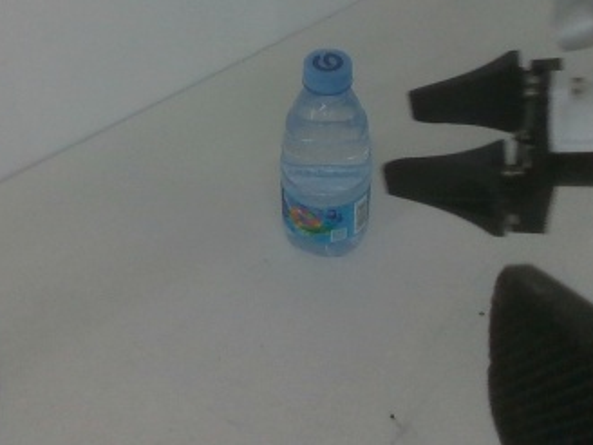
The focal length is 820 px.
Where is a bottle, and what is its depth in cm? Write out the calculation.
Pixel: (326, 176)
Edges: (281, 151), (371, 151)
Size in the image = 371 − 281 = 90 px
Physical size ≈ 6.0 cm
Depth = focal length × physical size ÷ size in the image = 820 × 6.0 ÷ 90 = 54.7 cm
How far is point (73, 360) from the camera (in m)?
0.559
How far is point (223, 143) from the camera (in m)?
0.710
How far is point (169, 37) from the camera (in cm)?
72.6
